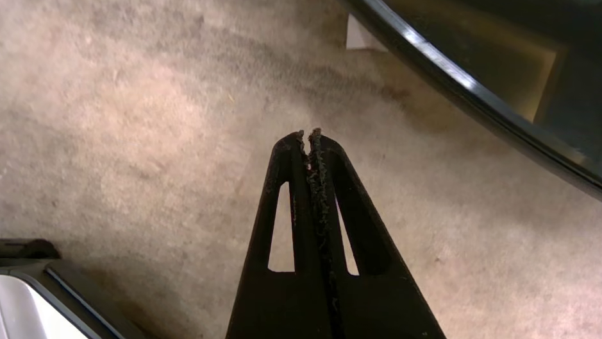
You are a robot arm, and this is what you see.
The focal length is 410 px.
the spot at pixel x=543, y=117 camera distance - 7.3 inches
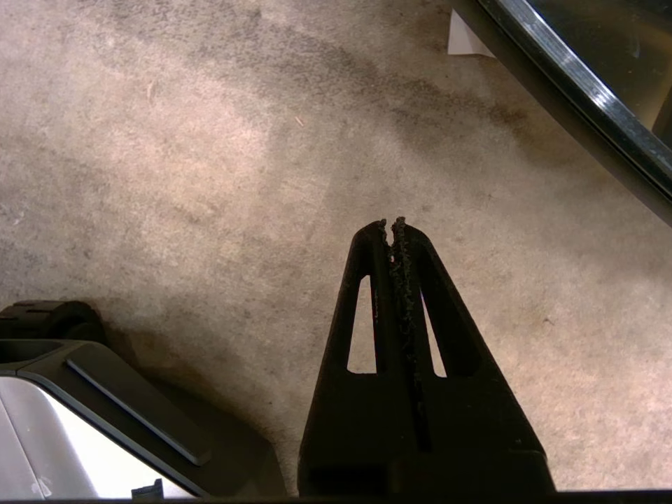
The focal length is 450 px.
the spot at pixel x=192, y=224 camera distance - 20.7 inches
